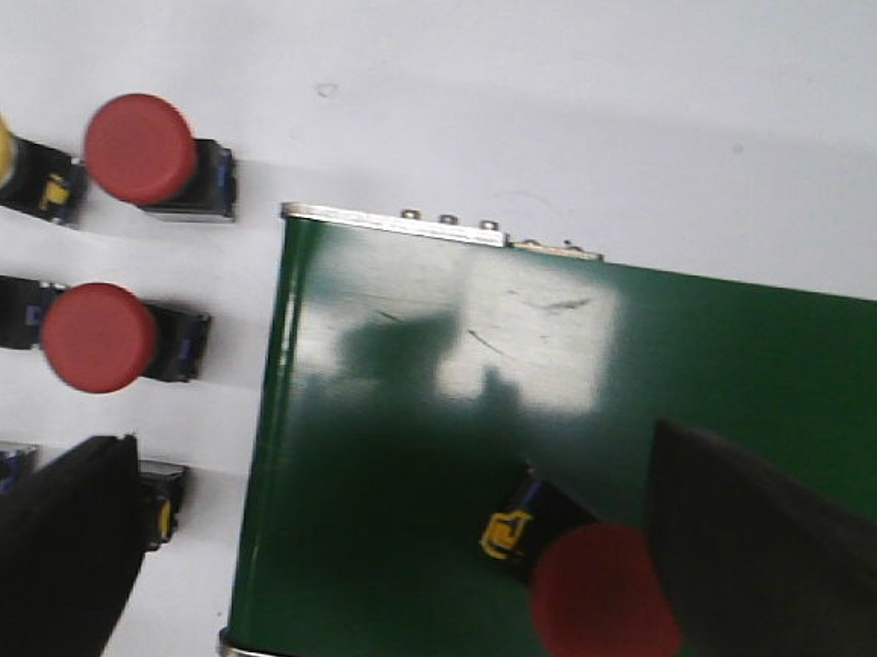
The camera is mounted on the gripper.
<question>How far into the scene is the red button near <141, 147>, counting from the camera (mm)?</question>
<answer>254 millimeters</answer>
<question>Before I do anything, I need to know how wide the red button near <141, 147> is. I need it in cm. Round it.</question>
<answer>4 centimeters</answer>
